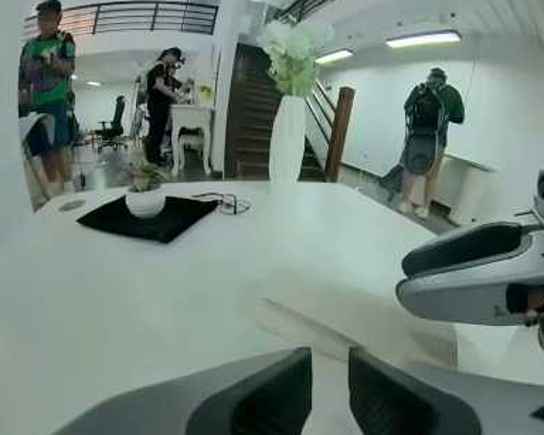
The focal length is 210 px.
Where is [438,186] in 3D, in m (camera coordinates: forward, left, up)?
(2.360, -2.222, 0.492)

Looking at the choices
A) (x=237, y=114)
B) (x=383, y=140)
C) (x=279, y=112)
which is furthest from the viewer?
(x=383, y=140)

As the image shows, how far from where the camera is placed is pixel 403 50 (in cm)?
266.6

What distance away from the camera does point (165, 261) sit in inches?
9.54

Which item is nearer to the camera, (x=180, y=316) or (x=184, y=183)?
(x=180, y=316)

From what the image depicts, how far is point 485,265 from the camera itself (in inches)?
3.09

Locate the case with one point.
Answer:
[360,315]

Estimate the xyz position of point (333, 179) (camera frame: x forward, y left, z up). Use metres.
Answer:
(2.838, -0.822, 0.537)

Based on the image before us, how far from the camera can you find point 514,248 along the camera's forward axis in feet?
0.286

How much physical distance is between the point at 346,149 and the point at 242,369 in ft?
14.832

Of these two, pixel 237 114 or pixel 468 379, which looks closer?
pixel 468 379

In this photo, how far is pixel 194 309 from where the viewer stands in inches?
7.13

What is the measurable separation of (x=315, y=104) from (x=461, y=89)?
2.139 meters

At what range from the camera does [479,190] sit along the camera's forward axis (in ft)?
5.428

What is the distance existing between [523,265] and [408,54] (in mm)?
4175

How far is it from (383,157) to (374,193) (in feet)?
3.420

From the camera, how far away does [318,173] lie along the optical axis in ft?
9.652

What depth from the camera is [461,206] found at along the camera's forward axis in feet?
5.987
